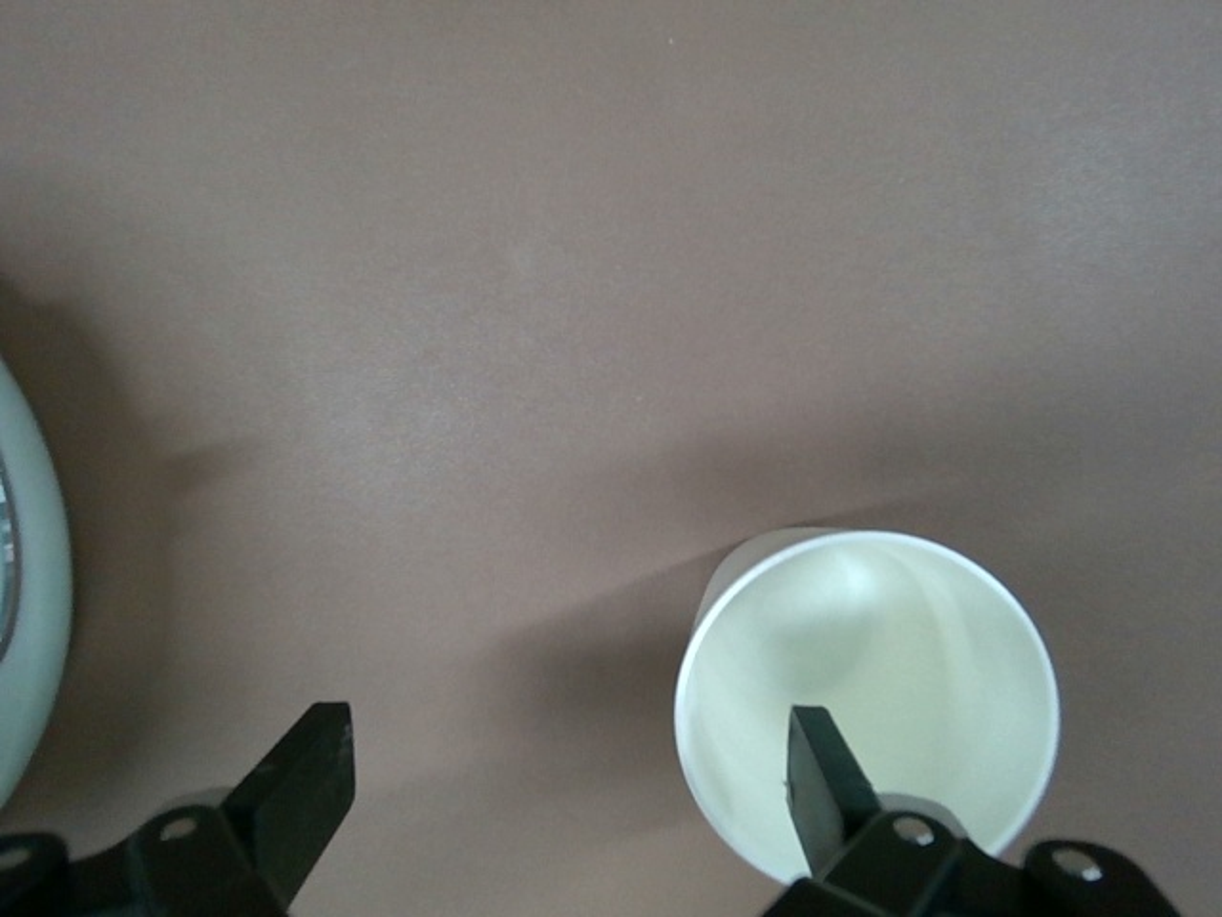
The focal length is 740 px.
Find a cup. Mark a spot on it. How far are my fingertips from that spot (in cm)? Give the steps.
Where the fingertips would meet: at (570, 746), depth ~ 16.4 cm
Cup: at (881, 629), depth ~ 22.4 cm
Ahead = object depth - fingertip depth = 22.4 - 16.4 = 6.0 cm
Right of the fingertips ~ 9.0 cm
Down from the fingertips ~ -1.3 cm
Total distance = sqrt(ahead**2 + right**2 + down**2) = sqrt(6.0**2 + 9.0**2 + (-1.3)**2) = 10.9 cm
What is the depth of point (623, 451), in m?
0.232
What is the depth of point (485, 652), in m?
0.237
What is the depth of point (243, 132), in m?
0.234
